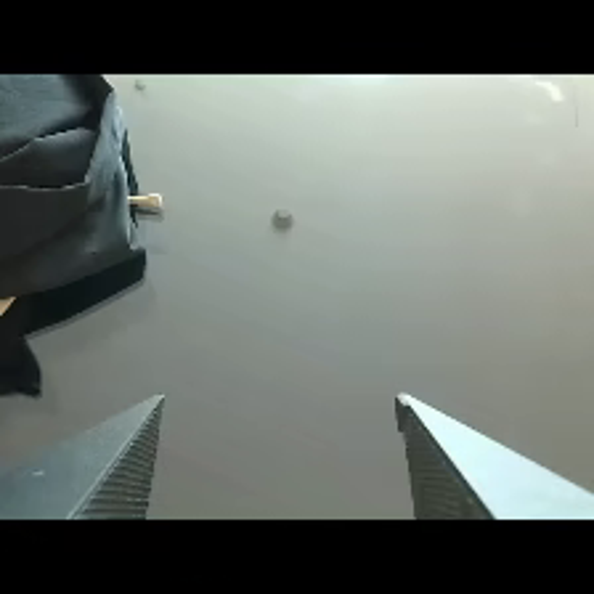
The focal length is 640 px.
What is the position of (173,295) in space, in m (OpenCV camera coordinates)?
(-0.074, -0.009, 0.458)

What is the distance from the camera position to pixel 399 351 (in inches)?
17.71

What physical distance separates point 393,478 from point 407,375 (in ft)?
0.238

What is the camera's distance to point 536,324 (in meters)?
0.464

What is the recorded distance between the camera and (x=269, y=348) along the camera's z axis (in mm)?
444

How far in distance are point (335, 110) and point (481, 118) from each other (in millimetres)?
125

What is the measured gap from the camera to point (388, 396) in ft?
1.421

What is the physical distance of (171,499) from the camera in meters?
0.398

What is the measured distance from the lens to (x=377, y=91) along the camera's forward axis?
0.549 metres

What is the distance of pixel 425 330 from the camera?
458 millimetres

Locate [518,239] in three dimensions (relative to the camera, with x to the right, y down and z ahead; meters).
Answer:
(0.187, -0.053, 0.494)

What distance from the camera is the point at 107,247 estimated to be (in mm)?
432

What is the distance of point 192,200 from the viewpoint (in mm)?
493

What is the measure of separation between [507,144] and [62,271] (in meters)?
0.371

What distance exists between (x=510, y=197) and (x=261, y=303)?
22.2 cm

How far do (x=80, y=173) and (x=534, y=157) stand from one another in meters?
0.361

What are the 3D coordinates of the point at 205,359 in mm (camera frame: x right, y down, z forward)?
(-49, 35, 438)

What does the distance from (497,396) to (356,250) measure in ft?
0.476
